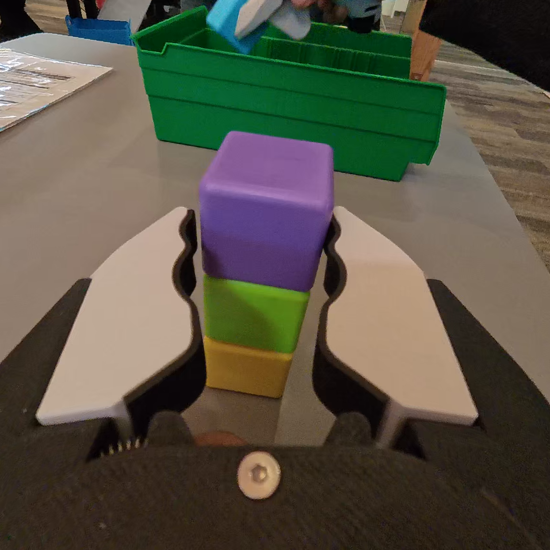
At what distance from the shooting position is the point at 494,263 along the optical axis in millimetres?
292

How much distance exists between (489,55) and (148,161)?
13.52 inches

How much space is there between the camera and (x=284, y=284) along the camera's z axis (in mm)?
132

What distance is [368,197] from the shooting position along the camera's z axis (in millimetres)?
339

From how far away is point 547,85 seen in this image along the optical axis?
1.045ft

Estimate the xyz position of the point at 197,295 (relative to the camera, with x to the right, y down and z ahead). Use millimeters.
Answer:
(-51, 11, 235)

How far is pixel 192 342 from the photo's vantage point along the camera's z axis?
75 millimetres

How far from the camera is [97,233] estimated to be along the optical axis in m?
0.263

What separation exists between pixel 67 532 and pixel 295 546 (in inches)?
1.12

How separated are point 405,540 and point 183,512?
0.028 m

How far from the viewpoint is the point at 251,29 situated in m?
0.305

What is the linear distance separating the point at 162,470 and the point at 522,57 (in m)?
0.416

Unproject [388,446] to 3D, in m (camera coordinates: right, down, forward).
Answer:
(0.021, 0.031, 0.072)

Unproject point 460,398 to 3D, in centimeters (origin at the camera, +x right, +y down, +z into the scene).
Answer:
(3.3, 2.1, 6.8)

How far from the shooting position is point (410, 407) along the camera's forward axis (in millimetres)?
66

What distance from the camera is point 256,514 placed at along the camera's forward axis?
0.165ft

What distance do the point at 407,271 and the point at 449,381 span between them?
32 millimetres

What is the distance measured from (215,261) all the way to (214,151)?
27.7 cm
